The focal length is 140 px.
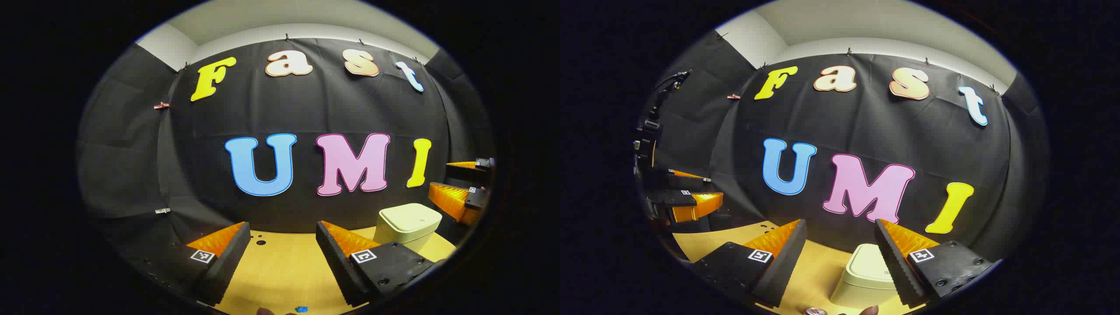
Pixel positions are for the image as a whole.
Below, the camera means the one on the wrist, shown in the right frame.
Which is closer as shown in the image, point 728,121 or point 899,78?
point 899,78

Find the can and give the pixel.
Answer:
[814,312]

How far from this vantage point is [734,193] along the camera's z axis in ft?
2.474

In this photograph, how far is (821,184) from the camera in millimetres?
614

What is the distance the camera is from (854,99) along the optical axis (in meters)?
0.594

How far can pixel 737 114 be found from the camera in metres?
0.721

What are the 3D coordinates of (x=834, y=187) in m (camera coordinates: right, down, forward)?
(-0.024, 0.121, 0.594)

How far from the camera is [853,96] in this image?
0.596m

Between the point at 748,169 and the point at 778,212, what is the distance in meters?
0.350

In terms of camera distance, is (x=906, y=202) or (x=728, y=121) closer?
(x=906, y=202)

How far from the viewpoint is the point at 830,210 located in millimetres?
604

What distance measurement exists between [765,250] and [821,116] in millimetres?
634

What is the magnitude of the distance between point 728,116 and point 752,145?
34.9 centimetres

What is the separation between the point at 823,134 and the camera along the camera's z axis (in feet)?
2.022

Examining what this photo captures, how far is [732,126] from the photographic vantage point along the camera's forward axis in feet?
2.329

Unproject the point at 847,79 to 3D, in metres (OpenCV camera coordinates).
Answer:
(0.039, -0.492, 0.615)

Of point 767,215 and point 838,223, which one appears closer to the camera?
point 838,223

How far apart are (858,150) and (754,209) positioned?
0.831 meters
